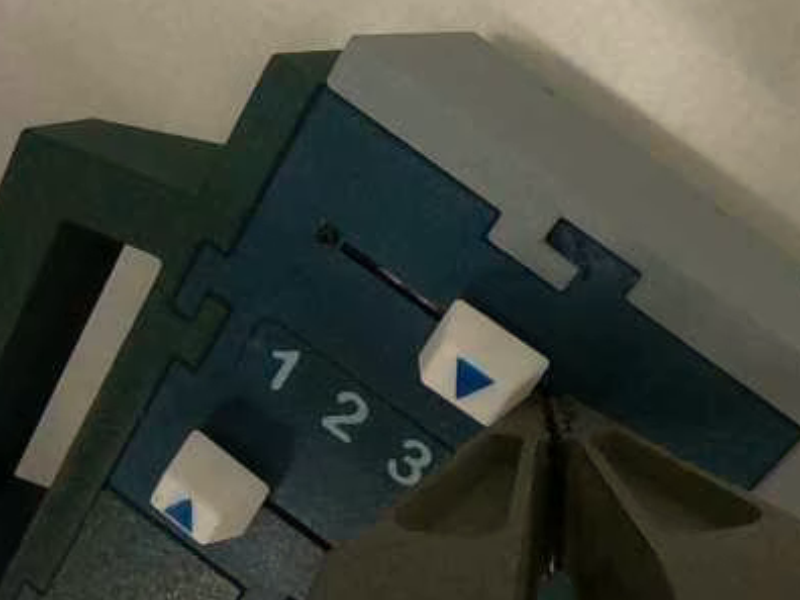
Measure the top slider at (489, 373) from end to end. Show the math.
Physical size ≈ 1.8 cm
Edges: (430, 333), (524, 397)
Size in pixels = √((524 − 430)² + (397 − 333)²) = 114 px
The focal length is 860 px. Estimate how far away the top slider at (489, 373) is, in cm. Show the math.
Distance = focal length × physical size ÷ size in pixels = 860 × 1.8 ÷ 114 = 13.6 cm
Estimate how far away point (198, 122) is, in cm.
25.0
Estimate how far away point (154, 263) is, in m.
0.264
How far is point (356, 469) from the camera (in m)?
0.165
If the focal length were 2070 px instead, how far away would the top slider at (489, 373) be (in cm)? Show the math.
Distance = focal length × physical size ÷ size in pixels = 2070 × 1.8 ÷ 114 = 32.7 cm
